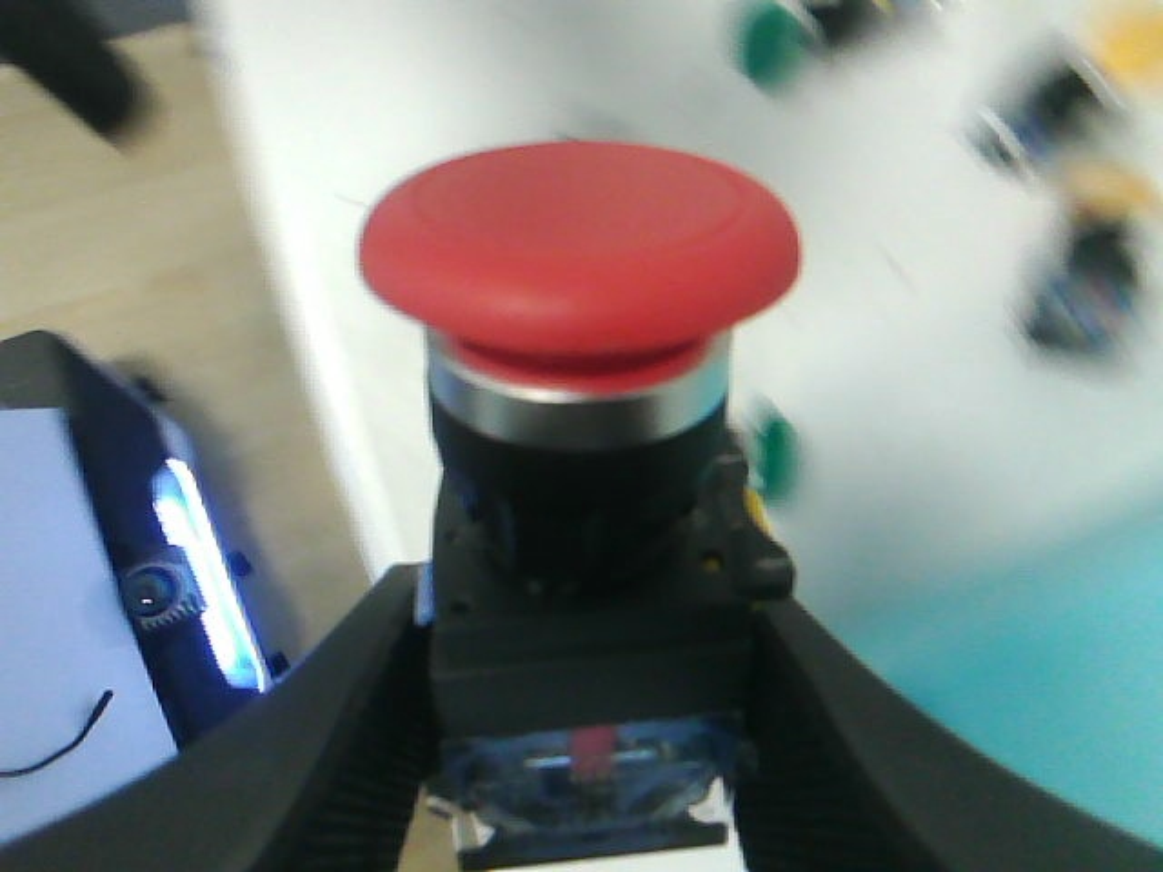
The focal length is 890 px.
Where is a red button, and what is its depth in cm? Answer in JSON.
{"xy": [555, 255], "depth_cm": 6.9}
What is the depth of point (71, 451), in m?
0.760
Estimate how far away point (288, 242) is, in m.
0.330
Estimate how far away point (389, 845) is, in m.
0.090
